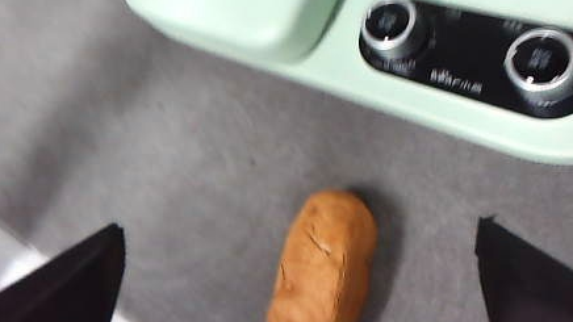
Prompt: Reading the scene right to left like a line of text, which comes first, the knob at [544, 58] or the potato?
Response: The knob.

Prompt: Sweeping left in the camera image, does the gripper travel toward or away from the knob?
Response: Away from.

